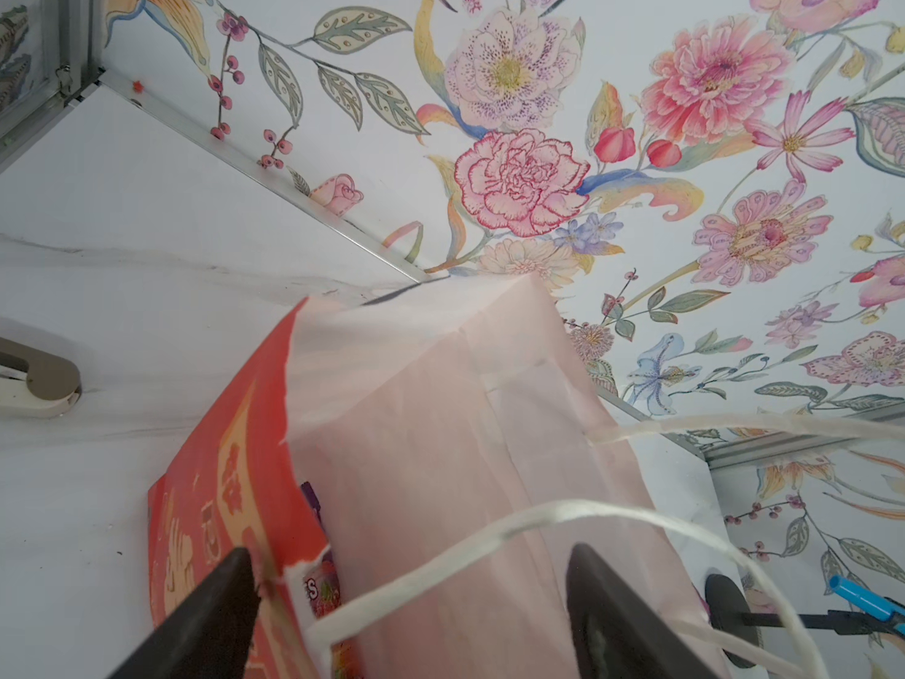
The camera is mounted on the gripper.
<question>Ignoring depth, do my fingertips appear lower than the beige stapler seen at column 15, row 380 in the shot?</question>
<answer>yes</answer>
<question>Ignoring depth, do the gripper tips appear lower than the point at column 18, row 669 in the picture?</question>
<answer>no</answer>
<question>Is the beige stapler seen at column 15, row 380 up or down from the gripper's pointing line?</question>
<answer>down</answer>
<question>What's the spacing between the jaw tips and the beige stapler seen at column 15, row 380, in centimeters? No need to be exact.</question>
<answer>29</answer>
